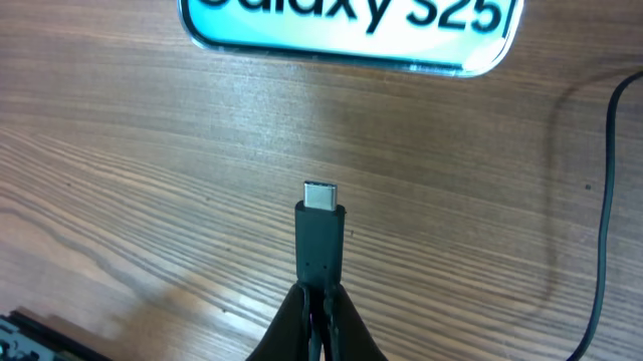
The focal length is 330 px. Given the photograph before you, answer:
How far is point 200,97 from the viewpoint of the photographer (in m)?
0.322

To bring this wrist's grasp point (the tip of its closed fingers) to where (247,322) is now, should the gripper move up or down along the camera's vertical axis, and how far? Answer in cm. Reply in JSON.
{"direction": "down", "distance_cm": 10.1}

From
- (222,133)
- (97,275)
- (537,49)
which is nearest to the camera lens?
(537,49)

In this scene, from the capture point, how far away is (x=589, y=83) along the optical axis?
22.2 cm

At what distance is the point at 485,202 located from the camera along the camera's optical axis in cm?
24.3

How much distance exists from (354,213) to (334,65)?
0.417 feet

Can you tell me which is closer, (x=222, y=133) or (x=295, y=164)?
(x=295, y=164)

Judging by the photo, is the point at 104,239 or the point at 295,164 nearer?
the point at 295,164

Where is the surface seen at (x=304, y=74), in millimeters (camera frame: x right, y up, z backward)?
(-12, 93, -287)

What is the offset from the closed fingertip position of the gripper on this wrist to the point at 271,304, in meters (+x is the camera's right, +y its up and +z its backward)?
(-0.043, -0.081, -0.206)

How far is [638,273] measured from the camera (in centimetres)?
21.5

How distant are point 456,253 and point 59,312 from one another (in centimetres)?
45.6

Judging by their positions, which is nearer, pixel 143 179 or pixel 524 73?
pixel 524 73

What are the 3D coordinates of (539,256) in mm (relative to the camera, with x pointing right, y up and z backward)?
(159, -55, -232)

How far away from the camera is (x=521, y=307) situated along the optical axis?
0.236m

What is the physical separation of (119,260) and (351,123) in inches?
11.70

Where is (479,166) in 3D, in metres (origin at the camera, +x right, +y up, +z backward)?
(0.121, 0.009, -0.244)

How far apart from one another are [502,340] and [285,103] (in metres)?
0.257

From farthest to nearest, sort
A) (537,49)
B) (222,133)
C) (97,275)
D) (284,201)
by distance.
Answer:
(97,275) → (222,133) → (284,201) → (537,49)

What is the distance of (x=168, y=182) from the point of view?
33.6cm

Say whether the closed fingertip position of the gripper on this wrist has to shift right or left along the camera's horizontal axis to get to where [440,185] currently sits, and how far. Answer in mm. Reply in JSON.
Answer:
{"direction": "right", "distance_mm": 95}

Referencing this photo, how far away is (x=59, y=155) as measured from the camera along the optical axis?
388 millimetres

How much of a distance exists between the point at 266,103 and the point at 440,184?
16.6cm

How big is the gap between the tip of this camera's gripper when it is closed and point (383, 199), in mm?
181

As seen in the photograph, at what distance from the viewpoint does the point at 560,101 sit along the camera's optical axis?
22.7 centimetres

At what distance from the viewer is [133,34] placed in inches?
13.78

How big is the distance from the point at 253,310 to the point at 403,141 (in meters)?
0.206
